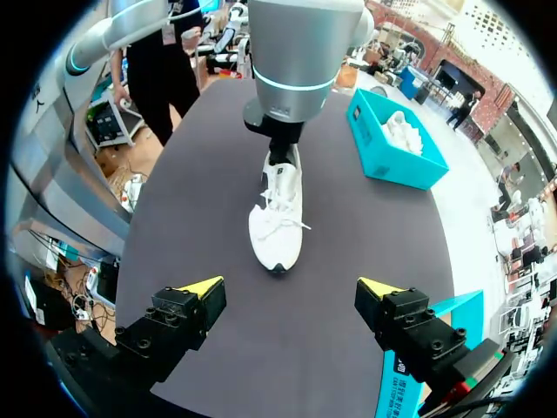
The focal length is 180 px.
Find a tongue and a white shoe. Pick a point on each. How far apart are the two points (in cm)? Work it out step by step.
Tongue: pixel (285, 170), depth ≈ 35.3 cm
White shoe: pixel (275, 224), depth ≈ 33.1 cm
Difference across the image ≈ 10.6 cm
Depth difference = 35.3 − 33.1 = 2.2 cm
Total distance = √(difference across the image² + depth difference²) = √(10.6² + 2.2²) = 10.8 cm
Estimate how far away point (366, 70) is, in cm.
342.1
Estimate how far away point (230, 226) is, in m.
0.387
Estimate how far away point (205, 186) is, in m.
0.421
